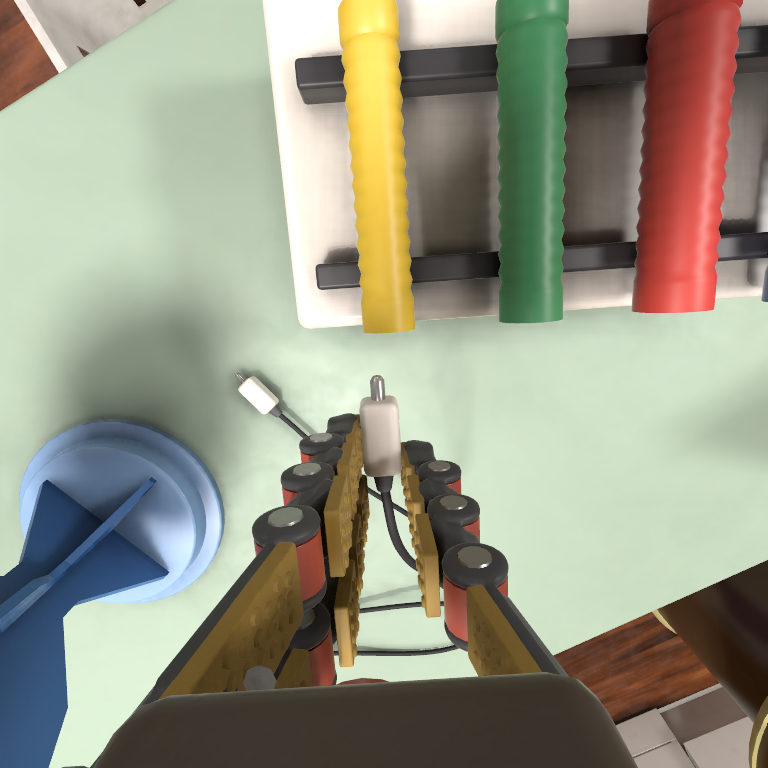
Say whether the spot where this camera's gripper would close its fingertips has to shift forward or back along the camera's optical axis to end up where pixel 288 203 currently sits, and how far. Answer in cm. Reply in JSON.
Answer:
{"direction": "forward", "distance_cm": 5.6}

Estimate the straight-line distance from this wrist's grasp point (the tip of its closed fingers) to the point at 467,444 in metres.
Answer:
0.224

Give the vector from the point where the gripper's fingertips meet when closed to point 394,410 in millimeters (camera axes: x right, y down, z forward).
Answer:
(4, -27, 2)

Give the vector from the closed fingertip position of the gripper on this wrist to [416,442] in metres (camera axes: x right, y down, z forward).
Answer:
(0.013, -0.014, 0.011)

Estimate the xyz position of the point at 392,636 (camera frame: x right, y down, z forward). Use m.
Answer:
(0.008, 0.237, 0.418)

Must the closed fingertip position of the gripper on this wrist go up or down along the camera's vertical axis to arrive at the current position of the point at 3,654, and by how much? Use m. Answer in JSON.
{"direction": "down", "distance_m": 0.113}

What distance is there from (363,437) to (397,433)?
0.013 metres

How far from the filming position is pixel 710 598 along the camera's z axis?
61.3 cm

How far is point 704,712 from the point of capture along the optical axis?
4.500 ft

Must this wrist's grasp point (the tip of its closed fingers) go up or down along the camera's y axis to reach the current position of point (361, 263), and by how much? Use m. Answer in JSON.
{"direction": "up", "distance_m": 0.089}

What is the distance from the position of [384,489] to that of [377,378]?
4.5 cm

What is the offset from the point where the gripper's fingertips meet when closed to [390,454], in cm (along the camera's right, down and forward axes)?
(0.3, -1.0, 0.5)

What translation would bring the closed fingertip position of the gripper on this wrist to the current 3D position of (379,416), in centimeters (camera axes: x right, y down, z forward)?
(-0.1, -2.5, 0.2)

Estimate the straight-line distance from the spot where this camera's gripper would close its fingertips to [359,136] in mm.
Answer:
137

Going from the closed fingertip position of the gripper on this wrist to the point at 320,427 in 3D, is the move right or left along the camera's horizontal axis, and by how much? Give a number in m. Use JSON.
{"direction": "left", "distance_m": 0.053}

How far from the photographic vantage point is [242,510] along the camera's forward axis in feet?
1.268

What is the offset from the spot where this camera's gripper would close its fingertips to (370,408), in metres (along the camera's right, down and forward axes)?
(-0.005, -0.028, 0.001)

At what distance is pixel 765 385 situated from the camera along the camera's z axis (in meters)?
0.370

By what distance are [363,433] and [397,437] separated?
0.043 ft

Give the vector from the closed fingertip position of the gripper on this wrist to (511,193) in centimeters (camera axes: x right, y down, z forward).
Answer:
(5.3, -11.6, 1.9)
